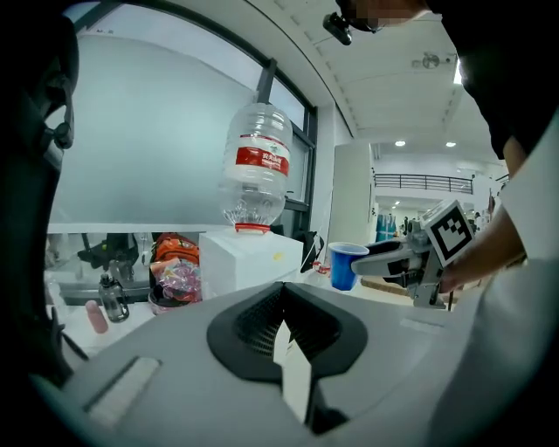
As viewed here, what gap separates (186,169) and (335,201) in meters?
1.367

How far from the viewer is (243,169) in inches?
13.83

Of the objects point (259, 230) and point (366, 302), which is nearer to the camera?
point (366, 302)

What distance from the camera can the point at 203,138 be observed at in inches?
26.14

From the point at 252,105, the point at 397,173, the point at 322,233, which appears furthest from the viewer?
the point at 397,173

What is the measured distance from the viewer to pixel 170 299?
0.417 m

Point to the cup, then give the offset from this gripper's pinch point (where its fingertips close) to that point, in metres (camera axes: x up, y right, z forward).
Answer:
[348,264], offset (-0.016, 0.099, 0.084)

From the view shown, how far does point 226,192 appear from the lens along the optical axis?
0.370m

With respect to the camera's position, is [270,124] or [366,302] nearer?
[366,302]

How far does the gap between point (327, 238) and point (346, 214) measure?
0.337 m

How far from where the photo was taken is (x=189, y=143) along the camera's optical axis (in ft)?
2.000

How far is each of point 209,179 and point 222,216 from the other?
256 millimetres

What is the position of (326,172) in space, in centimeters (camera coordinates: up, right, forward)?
(58.4, 51.9, 144.3)

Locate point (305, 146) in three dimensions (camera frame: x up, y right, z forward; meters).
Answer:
(0.916, 0.281, 1.440)

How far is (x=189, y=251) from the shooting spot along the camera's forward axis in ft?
1.952

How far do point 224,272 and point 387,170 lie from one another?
6.765 metres

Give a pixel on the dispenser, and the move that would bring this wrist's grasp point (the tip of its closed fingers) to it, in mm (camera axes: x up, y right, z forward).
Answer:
[250, 261], offset (-37, -81, 181)

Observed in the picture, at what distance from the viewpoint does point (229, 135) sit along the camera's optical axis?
0.376 meters

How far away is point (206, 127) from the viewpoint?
26.00 inches
